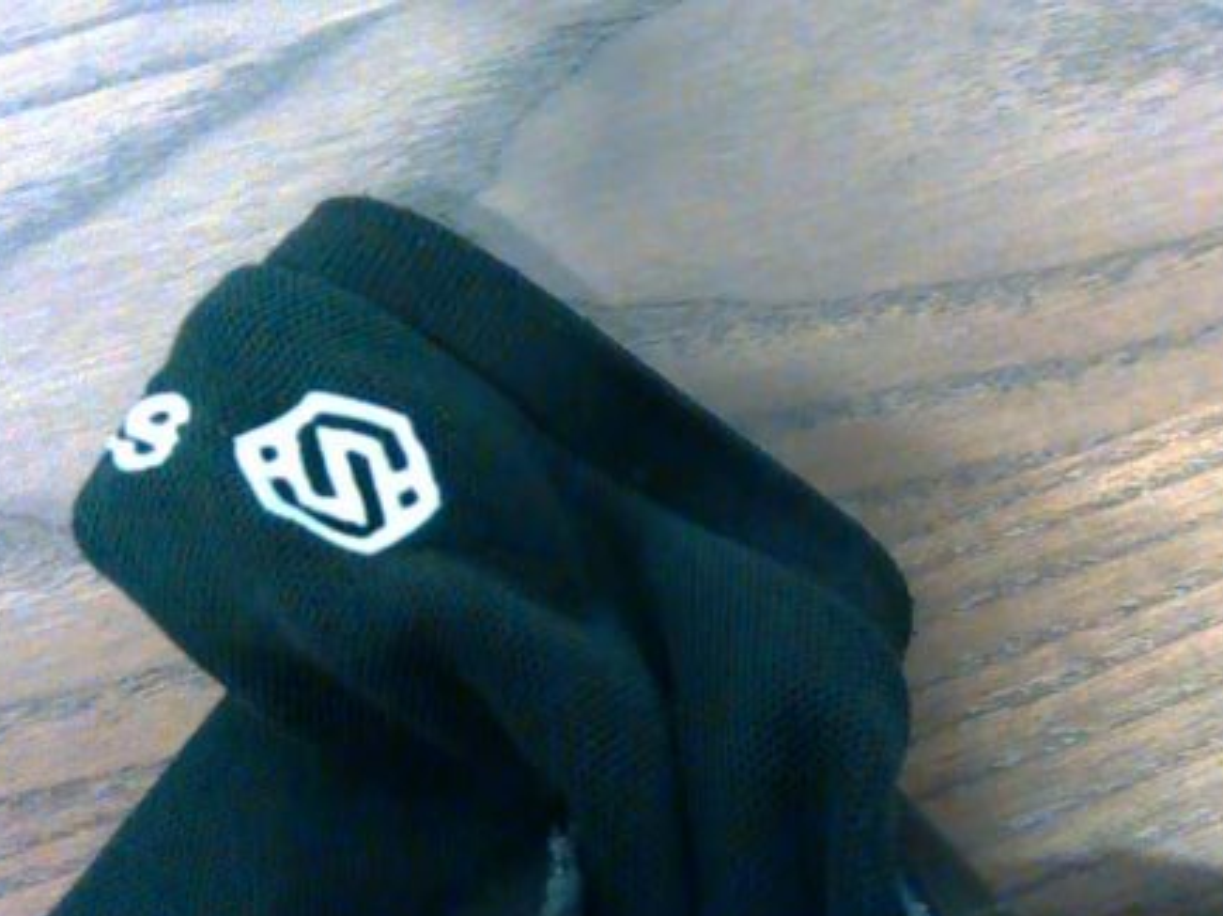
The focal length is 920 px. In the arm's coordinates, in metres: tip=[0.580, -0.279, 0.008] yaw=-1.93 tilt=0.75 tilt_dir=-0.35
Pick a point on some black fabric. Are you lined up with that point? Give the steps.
Black fabric: at (598, 666)
Going straight down, the gripper lands at: (724, 832)
Offset right in the image ≈ -0.012 m
Offset up in the image ≈ 0.016 m
Image right, in the arm's axes = (cos(yaw), sin(yaw)) = (cos(-1.93), sin(-1.93)) = (-0.352, -0.936)
Image up, in the arm's axes = (-sin(yaw), cos(yaw)) = (0.936, -0.352)
Move = offset right × image right + offset up × image up = -0.012 × (-0.352, -0.936) + 0.016 × (0.936, -0.352) = (0.019, 0.006) m
Target = tip + move = (0.580, -0.279) + (0.019, 0.006) = (0.599, -0.273) m
Length of the move = √(0.019² + 0.006²) = 0.01992 m
Lined up (within 0.02 m)? 0.01992 < 0.02, so yes
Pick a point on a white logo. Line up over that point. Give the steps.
White logo: at (336, 466)
Going straight down, the gripper lands at: (724, 832)
Offset right in the image ≈ -0.042 m
Offset up in the image ≈ 0.037 m
Image right, in the arm's axes = (cos(yaw), sin(yaw)) = (cos(-1.93), sin(-1.93)) = (-0.352, -0.936)
Image up, in the arm's axes = (-sin(yaw), cos(yaw)) = (0.936, -0.352)
Move = offset right × image right + offset up × image up = -0.042 × (-0.352, -0.936) + 0.037 × (0.936, -0.352) = (0.049, 0.026) m
Target = tip + move = (0.580, -0.279) + (0.049, 0.026) = (0.629, -0.253) m
Length of the move = √(0.049² + 0.026²) = 0.055 m
Lined up before moving (within 0.02 m)? 0.055 ≥ 0.02, so no
